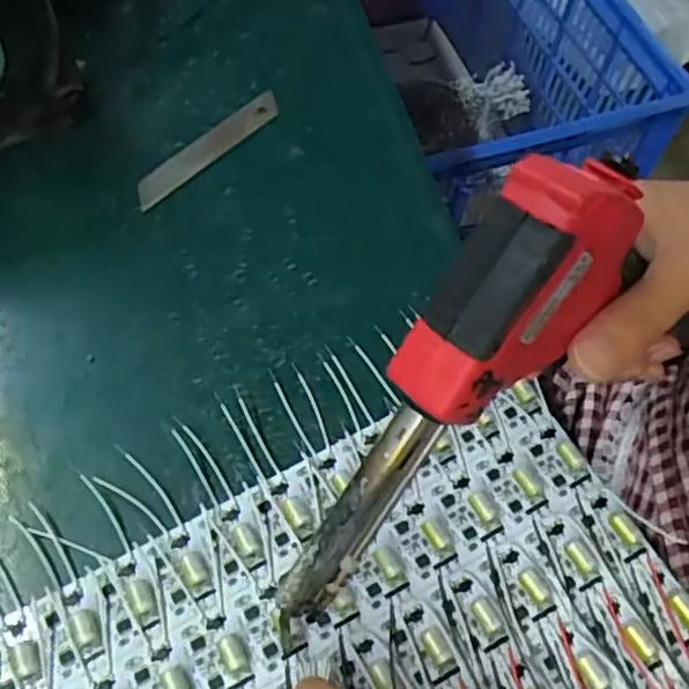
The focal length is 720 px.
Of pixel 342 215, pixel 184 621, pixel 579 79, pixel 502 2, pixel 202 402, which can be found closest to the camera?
pixel 184 621

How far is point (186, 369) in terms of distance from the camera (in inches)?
12.96

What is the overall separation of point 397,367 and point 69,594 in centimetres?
16.3

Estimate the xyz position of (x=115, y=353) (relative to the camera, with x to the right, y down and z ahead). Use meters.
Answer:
(-0.107, 0.004, 0.335)

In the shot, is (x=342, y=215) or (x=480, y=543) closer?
(x=480, y=543)

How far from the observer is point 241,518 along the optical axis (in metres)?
0.295

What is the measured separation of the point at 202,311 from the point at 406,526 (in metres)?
0.138

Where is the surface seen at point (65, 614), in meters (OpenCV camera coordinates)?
(-0.107, 0.104, 0.277)

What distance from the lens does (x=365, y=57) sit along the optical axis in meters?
0.434

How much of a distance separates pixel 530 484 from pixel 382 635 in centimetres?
8.5

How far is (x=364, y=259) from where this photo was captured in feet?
1.167

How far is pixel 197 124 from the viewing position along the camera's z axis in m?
0.395

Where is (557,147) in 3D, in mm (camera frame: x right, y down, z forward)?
(243, -225, 820)

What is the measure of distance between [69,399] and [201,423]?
0.205ft

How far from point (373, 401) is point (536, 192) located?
0.140 m

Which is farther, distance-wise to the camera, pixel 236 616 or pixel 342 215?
pixel 342 215

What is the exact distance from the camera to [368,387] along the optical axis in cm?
32.2

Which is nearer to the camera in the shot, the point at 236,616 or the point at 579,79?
the point at 236,616

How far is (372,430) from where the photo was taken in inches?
12.35

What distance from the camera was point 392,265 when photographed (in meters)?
0.355

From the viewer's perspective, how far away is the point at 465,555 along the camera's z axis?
0.947 ft

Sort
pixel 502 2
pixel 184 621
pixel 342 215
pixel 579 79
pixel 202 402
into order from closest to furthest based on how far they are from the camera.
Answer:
pixel 184 621, pixel 202 402, pixel 342 215, pixel 579 79, pixel 502 2

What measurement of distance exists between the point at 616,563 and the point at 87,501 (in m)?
0.217
